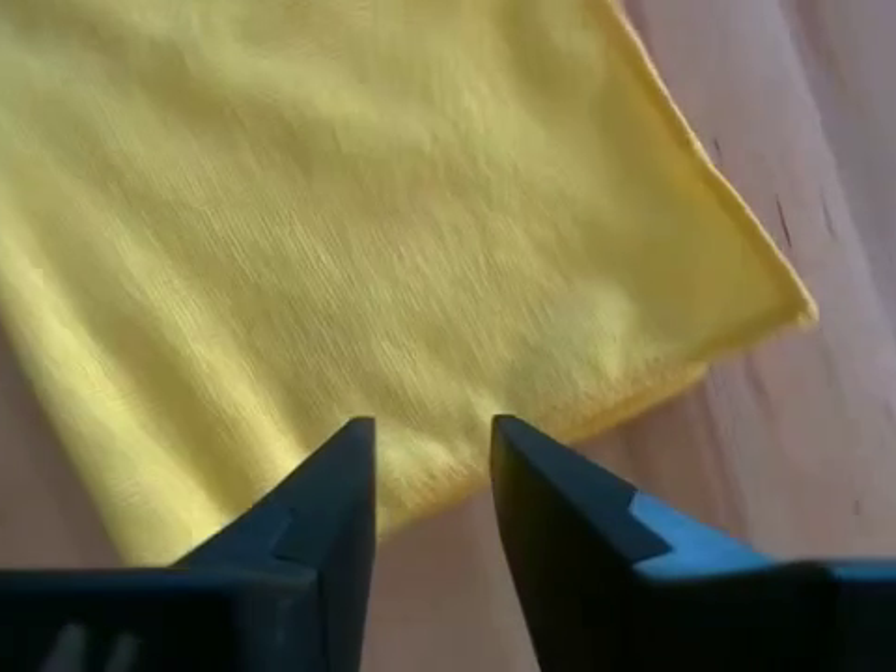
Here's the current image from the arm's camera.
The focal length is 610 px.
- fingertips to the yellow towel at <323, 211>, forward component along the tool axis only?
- 0.079 metres
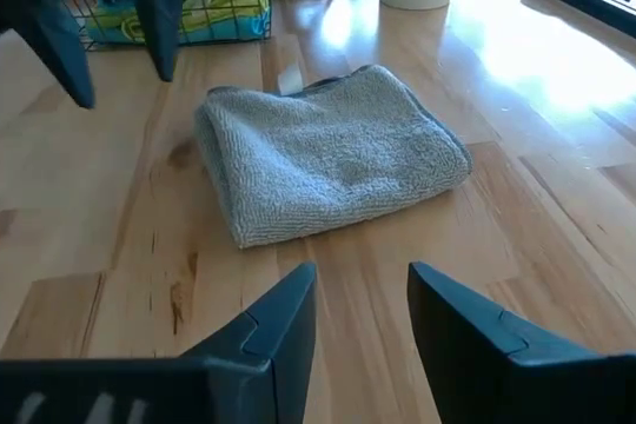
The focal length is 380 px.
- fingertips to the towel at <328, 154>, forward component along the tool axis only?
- 0.165 metres
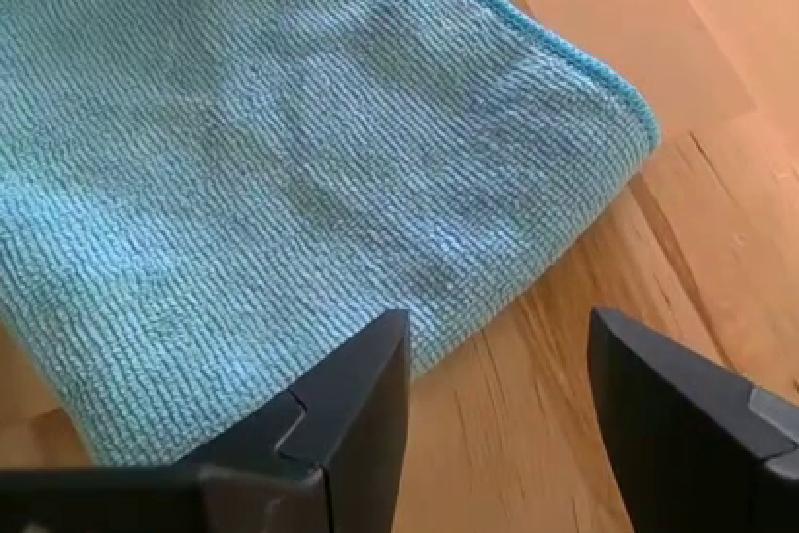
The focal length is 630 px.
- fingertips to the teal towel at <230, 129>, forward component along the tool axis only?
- 0.072 metres
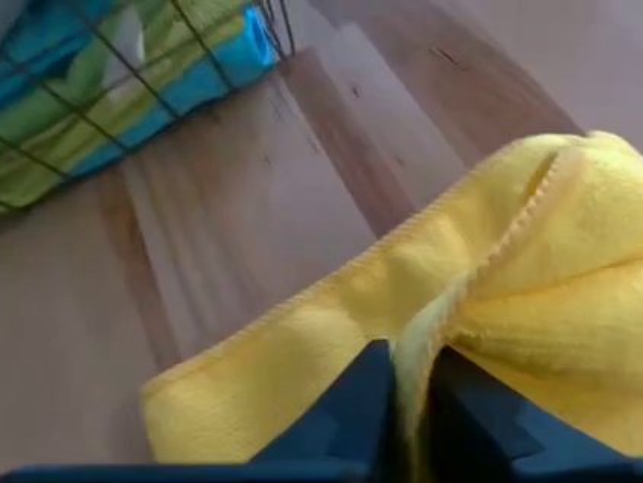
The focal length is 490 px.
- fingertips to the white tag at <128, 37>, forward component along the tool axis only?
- 0.113 metres
